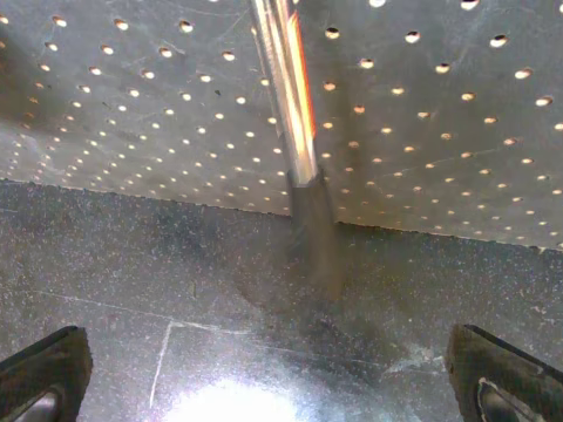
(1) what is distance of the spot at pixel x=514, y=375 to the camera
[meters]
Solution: 0.075 meters
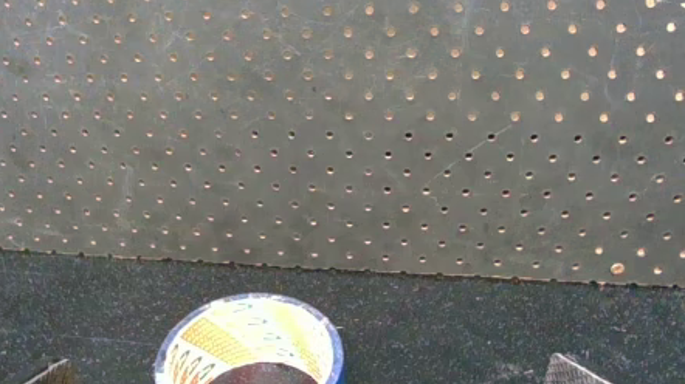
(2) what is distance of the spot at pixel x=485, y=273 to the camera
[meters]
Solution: 0.362 meters
